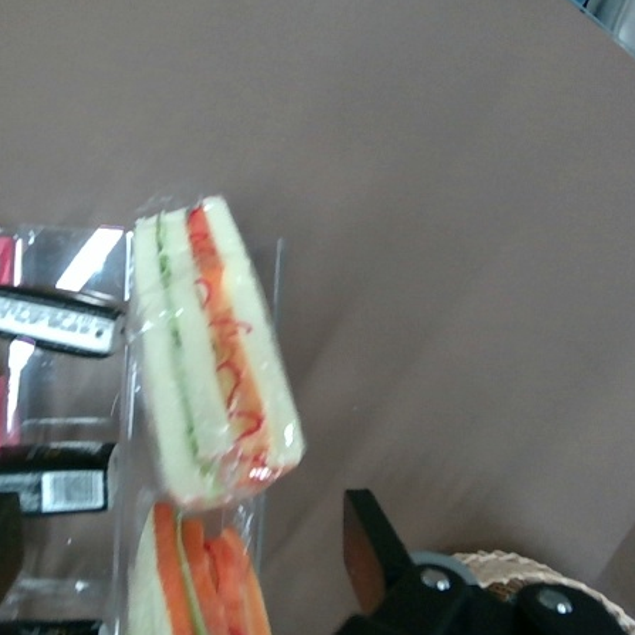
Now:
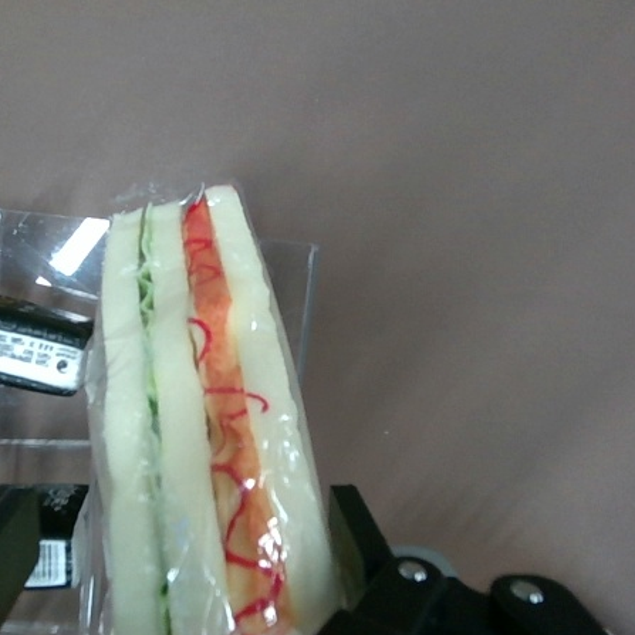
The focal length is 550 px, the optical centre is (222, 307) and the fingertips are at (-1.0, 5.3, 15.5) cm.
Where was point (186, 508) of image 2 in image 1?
[201, 388]
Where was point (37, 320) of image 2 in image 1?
[80, 300]
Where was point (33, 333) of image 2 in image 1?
[78, 309]
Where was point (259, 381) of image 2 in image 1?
[245, 314]
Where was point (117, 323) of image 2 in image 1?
[147, 286]
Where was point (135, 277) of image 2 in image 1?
[157, 258]
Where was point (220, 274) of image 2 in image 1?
[215, 253]
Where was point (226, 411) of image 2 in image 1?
[224, 332]
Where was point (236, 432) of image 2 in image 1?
[231, 344]
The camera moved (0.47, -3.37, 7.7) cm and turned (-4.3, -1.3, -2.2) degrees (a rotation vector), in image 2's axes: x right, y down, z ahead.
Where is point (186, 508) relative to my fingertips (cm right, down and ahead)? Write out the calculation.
Match in image 1: (201, 388)
Lens distortion: small
With the camera's turn undone = (201, 388) rotated by (4.3, 1.3, 2.2) degrees = (211, 346)
Disparity in y = 346 − 508 = -162 px
Pixels from centre = 346 − 307 = 39 px
Depth = (focal length × move down − pixels from centre × move ahead) / disparity = (550 × (-3.37) − 39 × 7.7) / (-162) = (-1853.5 − 300.3) / (-162) = -2153.8 / (-162) = 13.3 cm
Right of the camera = (x − centre x) × depth / focal length = (186 − 222) × 13.3 / 550 = -0.9 cm
Down from the camera = (y − centre y) × depth / focal length = (508 − 307) × 13.3 / 550 = 4.9 cm
Offset = (right, down, depth) − fingertips = (-0.9, 4.9, 13.3) − (-1.0, 5.3, 15.5) = (0.1, -0.4, -2.2) cm
Would the fingertips close on that exact spot? yes
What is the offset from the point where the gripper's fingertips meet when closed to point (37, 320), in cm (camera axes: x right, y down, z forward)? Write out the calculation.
Match in image 1: (80, 300)
Lens distortion: small
With the camera's turn undone = (80, 300) rotated by (4.3, 1.3, 2.2) degrees = (94, 254)
Disparity in y = 254 − 320 = -66 px
Pixels from centre = 254 − 307 = -53 px
Depth = (focal length × move down − pixels from centre × move ahead) / disparity = (550 × (-3.37) − (-53) × 7.7) / (-66) = (-1853.5 − (-408.1)) / (-66) = -1445.4 / (-66) = 21.9 cm
Right of the camera = (x − centre x) × depth / focal length = (37 − 222) × 21.9 / 550 = -7.4 cm
Down from the camera = (y − centre y) × depth / focal length = (320 − 307) × 21.9 / 550 = 0.5 cm
Offset = (right, down, depth) − fingertips = (-7.4, 0.5, 21.9) − (-1.0, 5.3, 15.5) = (-6.4, -4.8, 6.4) cm
Would the fingertips close on that exact spot? no
